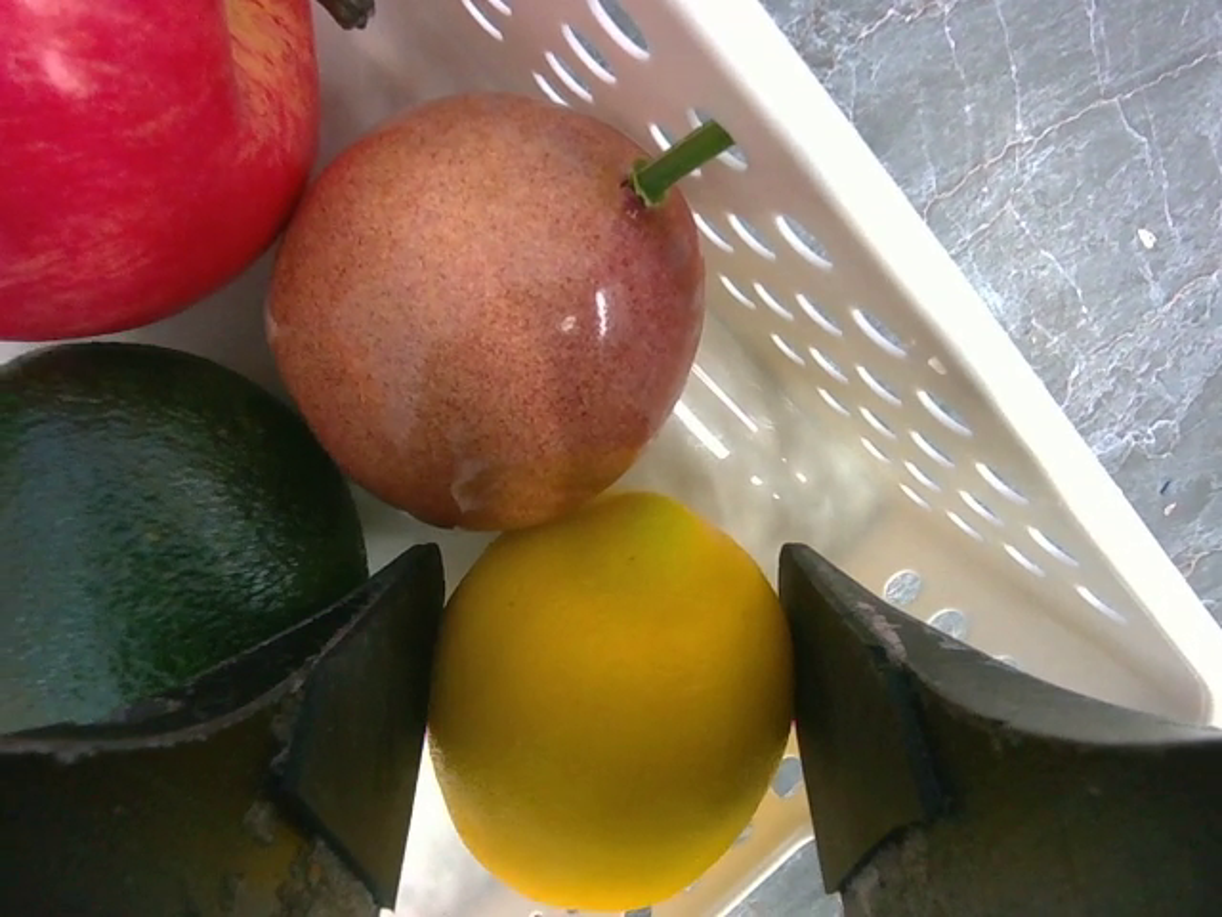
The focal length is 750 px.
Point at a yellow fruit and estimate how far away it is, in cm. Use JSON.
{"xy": [613, 707], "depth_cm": 9.7}
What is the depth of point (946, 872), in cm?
6.6
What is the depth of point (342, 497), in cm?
12.0
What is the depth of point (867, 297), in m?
0.081
